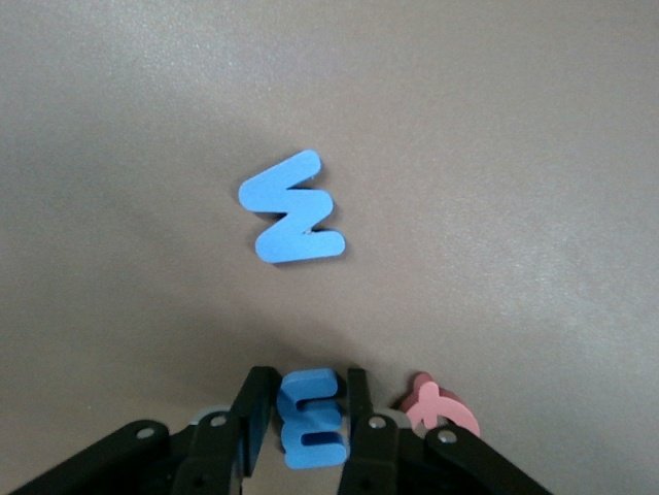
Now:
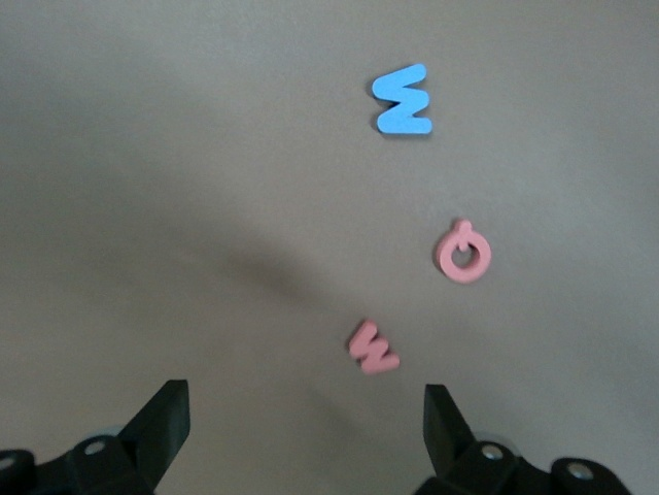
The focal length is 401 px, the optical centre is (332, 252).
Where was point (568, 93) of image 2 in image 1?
[560, 156]
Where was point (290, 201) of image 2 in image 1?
[149, 382]
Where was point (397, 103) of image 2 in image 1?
[283, 215]
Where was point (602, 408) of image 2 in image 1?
out of view
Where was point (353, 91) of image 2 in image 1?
[215, 205]
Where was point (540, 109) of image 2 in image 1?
[518, 188]
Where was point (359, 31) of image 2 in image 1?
[209, 116]
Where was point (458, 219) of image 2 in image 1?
[418, 374]
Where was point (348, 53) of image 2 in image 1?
[198, 151]
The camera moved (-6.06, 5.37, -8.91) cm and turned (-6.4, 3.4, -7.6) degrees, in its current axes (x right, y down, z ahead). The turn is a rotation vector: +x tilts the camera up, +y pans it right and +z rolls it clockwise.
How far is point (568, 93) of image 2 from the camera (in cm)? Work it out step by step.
In image 1: (560, 156)
Lens distortion: small
With the camera's turn undone = (560, 156) rotated by (6.4, -3.4, 7.6) degrees = (549, 141)
Shift in y = 141 - 93 = 48 px
Pixels from centre = 141 - 252 = -111 px
Depth = (focal length × move down - pixels from centre × move ahead) / shift = (401 × 5.37 - (-111) × (-8.91)) / 48 = (2153.37 - 989.01) / 48 = 1164.36 / 48 = 24.3 cm
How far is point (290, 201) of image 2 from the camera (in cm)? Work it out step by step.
In image 1: (149, 382)
Lens distortion: small
With the camera's turn undone = (149, 382) rotated by (6.4, -3.4, 7.6) degrees = (112, 311)
Shift in x = 112 - 290 = -178 px
Pixels from centre = 112 - 332 = -220 px
Depth = (focal length × move right - pixels from centre × move ahead) / shift = (401 × (-6.06) - (-220) × (-8.91)) / (-178) = (-2430.06 - 1960.2) / (-178) = -4390.26 / (-178) = 24.7 cm
